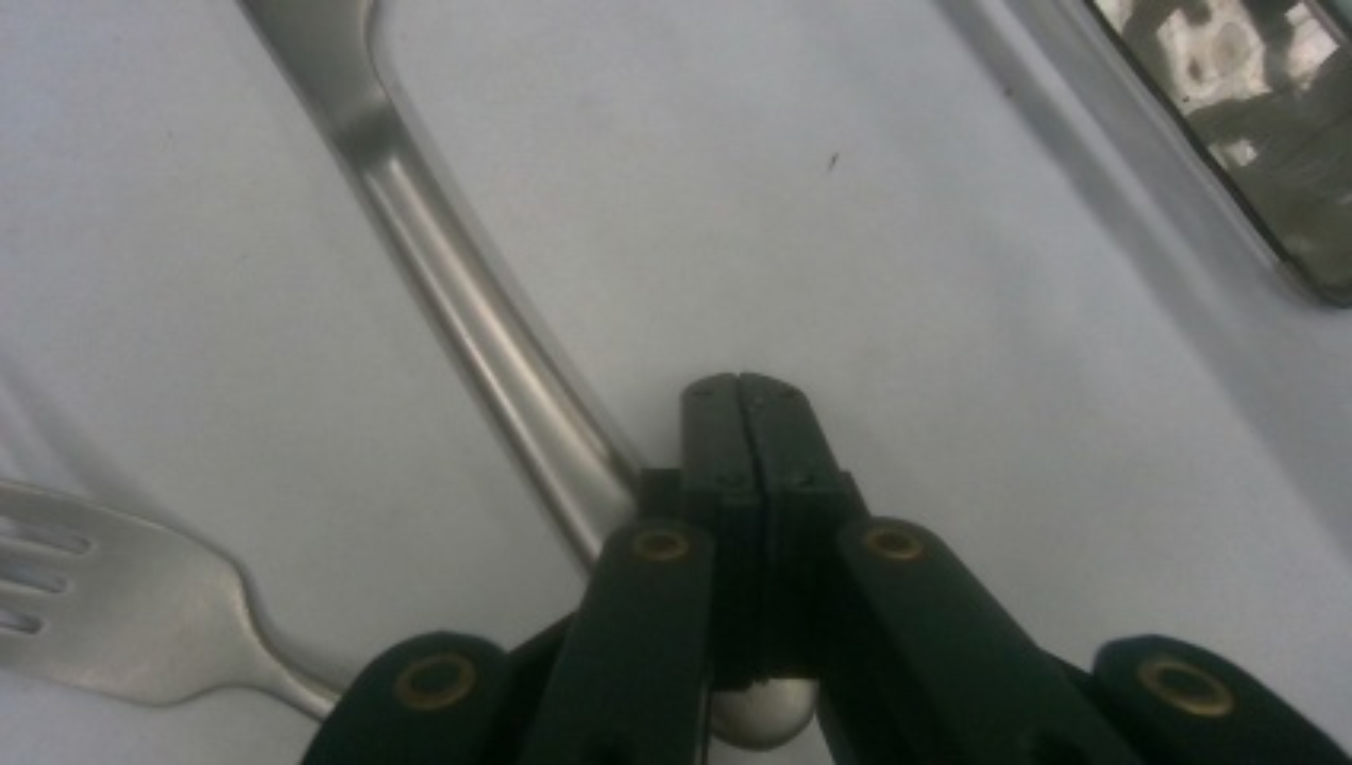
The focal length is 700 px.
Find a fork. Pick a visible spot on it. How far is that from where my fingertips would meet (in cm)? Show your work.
Where the fingertips would meet: pixel (729, 423), depth ~ 11.2 cm
Fork: pixel (129, 626), depth ~ 9.9 cm
Forward = object depth - fingertip depth = 9.9 - 11.2 = -1.3 cm
Right of the fingertips ~ -8.8 cm
Down from the fingertips ~ 2.9 cm
Distance = sqrt(forward**2 + right**2 + down**2) = sqrt((-1.3)**2 + (-8.8)**2 + 2.9**2) = 9.4 cm
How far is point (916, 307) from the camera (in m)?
0.119
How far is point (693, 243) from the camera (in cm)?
11.7
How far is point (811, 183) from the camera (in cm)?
12.1
